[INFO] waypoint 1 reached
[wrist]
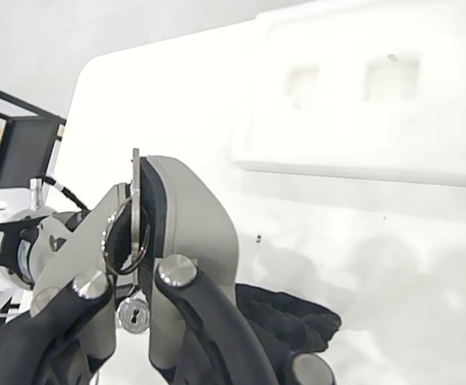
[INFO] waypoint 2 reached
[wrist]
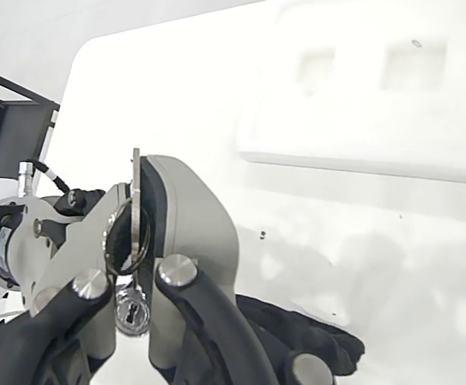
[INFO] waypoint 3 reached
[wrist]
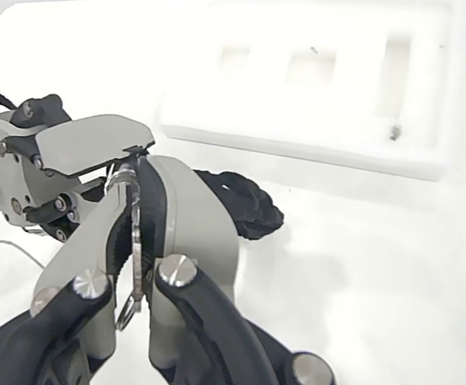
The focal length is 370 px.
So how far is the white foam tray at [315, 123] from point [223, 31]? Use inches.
6.8

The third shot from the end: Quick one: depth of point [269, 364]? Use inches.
2.9

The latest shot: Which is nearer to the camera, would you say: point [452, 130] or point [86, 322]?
point [86, 322]

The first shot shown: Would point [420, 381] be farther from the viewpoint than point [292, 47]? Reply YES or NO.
NO

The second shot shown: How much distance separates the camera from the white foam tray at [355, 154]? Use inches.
14.8

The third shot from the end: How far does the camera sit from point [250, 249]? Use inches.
18.5

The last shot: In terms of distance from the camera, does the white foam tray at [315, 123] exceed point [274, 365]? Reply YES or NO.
YES

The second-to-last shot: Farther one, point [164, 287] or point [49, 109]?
point [49, 109]

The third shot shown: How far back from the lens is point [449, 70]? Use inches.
16.2

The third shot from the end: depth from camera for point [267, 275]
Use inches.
17.8

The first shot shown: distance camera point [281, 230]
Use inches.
18.0

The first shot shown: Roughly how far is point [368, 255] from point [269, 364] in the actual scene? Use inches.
14.1

